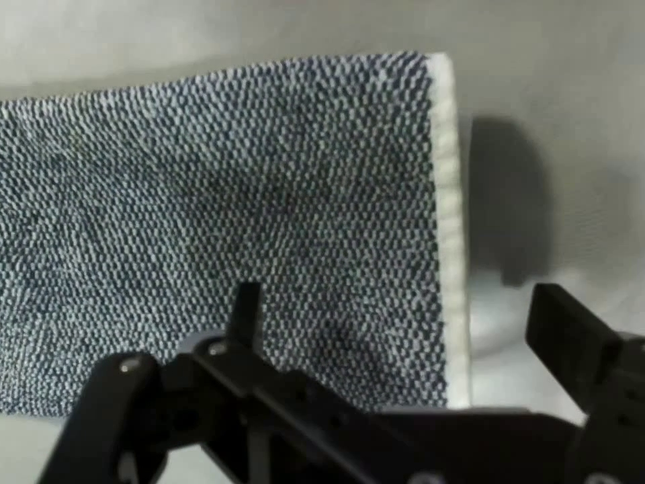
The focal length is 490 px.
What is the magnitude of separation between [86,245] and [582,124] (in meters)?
0.196

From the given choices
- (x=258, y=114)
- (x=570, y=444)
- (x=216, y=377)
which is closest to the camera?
(x=570, y=444)

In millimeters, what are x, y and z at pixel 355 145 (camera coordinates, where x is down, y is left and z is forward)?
(-32, -11, 165)

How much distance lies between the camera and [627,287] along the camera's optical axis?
191mm

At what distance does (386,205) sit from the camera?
0.169 m

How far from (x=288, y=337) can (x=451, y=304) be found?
0.061 metres

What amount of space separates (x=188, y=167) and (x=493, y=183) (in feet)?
0.380

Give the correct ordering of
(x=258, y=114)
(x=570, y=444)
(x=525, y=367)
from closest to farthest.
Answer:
1. (x=570, y=444)
2. (x=258, y=114)
3. (x=525, y=367)

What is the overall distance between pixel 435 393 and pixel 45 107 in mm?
178

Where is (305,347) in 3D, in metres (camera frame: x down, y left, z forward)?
(0.039, 0.006, 0.183)

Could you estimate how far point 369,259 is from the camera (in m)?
0.174

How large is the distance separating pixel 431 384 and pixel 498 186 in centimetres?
8.0

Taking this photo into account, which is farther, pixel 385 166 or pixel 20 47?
pixel 20 47

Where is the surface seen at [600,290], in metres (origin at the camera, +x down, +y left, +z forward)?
(0.019, -0.106, 0.193)

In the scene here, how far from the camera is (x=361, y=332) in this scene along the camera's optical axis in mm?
178

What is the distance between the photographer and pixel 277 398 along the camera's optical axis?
8.9cm

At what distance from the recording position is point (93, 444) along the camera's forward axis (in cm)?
8.3

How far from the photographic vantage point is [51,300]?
20.0 cm

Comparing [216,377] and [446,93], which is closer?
[216,377]

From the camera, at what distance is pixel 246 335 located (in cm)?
12.5

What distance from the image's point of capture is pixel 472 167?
192 mm

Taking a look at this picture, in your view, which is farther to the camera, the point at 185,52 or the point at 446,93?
the point at 185,52

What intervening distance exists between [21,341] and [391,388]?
155 mm
